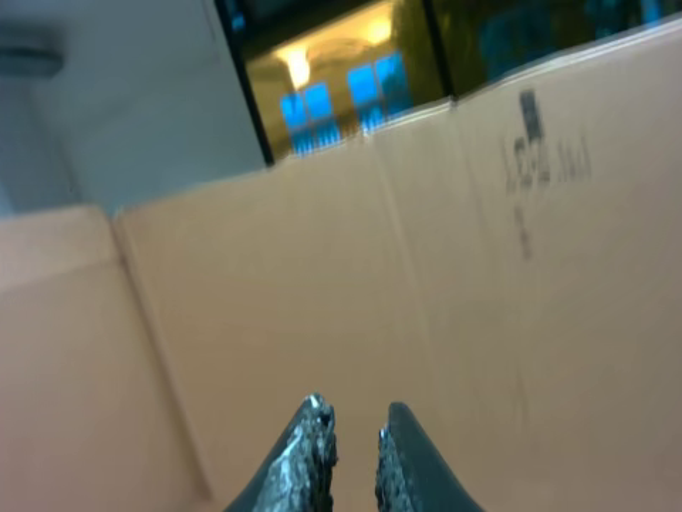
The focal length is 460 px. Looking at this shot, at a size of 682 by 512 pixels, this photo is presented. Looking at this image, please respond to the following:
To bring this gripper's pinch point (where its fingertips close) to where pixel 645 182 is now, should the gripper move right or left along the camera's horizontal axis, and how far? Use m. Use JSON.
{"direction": "right", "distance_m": 0.382}

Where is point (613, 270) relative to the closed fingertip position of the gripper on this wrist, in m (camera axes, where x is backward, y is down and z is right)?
(-0.508, -0.014, 0.364)

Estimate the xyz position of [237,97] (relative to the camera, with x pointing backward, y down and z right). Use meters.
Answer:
(-3.064, -1.045, -0.674)

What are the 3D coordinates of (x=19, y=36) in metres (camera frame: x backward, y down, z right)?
(-3.660, -1.702, -2.488)

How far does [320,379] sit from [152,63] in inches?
124.78

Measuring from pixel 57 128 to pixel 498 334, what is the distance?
14.185 feet

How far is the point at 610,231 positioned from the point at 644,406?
255 mm

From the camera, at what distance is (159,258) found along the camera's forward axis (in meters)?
1.057

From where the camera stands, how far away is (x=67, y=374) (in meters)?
1.021

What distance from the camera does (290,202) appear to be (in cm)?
83.9

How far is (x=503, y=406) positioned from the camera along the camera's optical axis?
2.384 feet

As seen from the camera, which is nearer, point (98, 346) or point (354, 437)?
point (354, 437)

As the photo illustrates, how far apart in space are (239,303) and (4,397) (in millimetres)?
479

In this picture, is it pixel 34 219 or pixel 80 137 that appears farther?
pixel 80 137

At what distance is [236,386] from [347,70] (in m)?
2.263

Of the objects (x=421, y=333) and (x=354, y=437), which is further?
(x=354, y=437)

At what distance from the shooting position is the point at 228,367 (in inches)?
40.42

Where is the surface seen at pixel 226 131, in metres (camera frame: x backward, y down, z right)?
(-3.179, -0.849, -0.775)

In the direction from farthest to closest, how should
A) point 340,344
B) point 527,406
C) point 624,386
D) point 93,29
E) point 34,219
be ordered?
point 93,29, point 34,219, point 340,344, point 527,406, point 624,386

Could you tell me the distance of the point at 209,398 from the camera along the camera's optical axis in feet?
3.558

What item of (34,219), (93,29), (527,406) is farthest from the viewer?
(93,29)

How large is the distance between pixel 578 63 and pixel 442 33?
2184 millimetres

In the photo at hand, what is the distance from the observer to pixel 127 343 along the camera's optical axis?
114.1 centimetres

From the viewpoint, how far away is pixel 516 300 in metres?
0.677

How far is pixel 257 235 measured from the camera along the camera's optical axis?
2.935 feet

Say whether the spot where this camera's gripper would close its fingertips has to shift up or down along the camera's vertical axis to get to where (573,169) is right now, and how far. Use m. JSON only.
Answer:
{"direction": "up", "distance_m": 0.150}

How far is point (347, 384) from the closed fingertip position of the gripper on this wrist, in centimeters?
80.5
